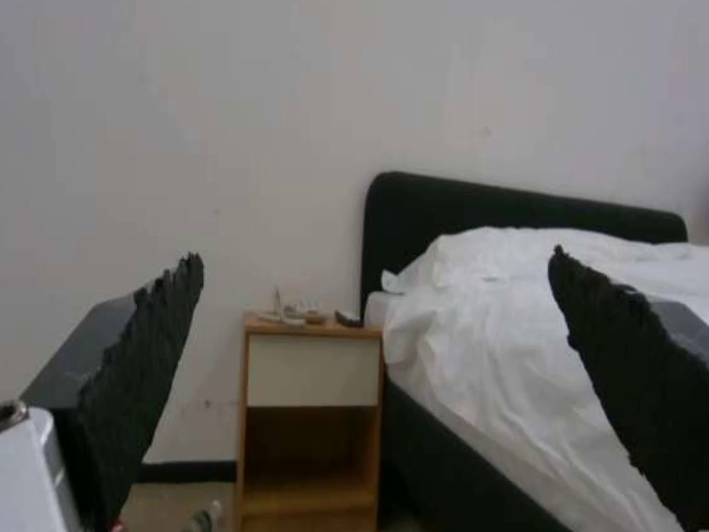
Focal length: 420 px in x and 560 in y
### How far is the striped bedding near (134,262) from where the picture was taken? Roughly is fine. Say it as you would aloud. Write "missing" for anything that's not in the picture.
missing

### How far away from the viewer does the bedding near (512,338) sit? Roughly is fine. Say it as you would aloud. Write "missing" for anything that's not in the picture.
Sixty-nine centimetres

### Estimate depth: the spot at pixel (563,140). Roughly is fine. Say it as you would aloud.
One hundred seventy-three centimetres

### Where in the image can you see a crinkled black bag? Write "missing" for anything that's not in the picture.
missing

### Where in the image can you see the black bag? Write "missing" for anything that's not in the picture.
missing

